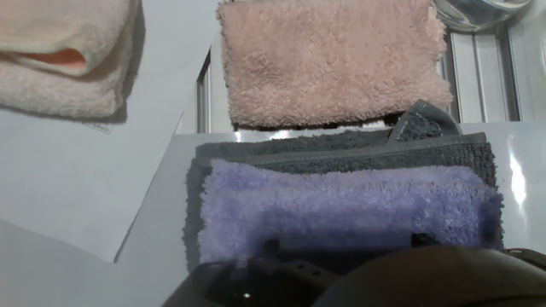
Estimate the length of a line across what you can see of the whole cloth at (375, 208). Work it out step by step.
Real span ≈ 14.7 cm
Opposite edges: (202, 211), (501, 206)
Span in pixels = √((501 - 202)² + (211 - 206)²) = 299 px
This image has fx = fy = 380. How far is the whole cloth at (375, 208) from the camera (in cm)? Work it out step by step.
Depth = focal length · real span / span in pixels = 380 · 14.7 / 299 = 18.7 cm
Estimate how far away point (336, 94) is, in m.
0.258
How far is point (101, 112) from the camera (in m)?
0.259
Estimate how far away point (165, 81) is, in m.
0.287
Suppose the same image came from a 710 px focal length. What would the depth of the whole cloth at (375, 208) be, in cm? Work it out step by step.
Depth = focal length · real span / span in pixels = 710 · 14.7 / 299 = 34.9 cm
